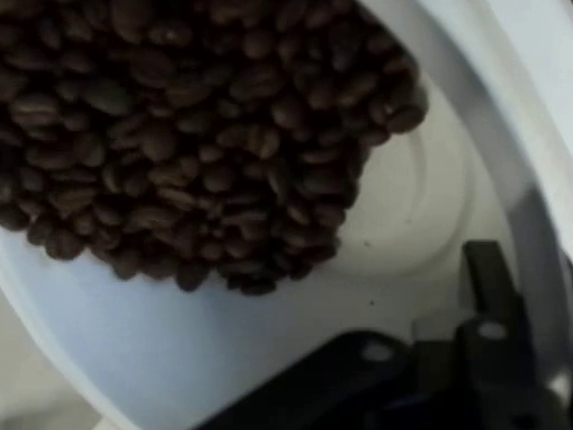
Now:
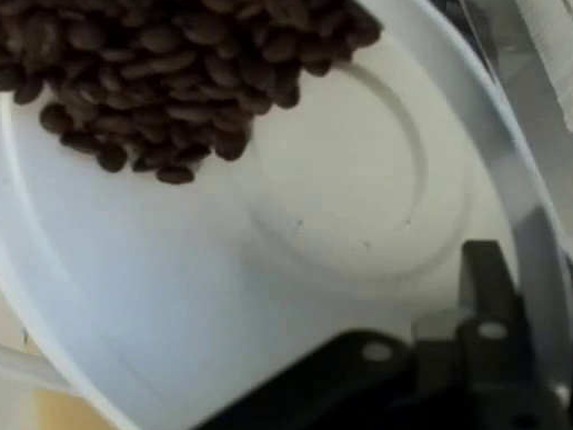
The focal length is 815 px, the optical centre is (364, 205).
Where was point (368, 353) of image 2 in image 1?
on the gripper
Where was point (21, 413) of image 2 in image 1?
hidden
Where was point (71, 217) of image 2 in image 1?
hidden
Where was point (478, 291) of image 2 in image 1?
on the gripper
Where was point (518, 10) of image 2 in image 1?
out of view
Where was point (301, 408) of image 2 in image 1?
on the gripper
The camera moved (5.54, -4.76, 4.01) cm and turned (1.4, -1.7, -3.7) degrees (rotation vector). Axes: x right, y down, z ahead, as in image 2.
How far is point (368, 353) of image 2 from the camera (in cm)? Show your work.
Match in image 1: it moves with the camera, so can't triangulate
Depth by eye: about 11.8 cm
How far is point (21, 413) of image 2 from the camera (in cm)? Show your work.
Match in image 1: hidden, so can't triangulate
Depth by eye: about 79.5 cm
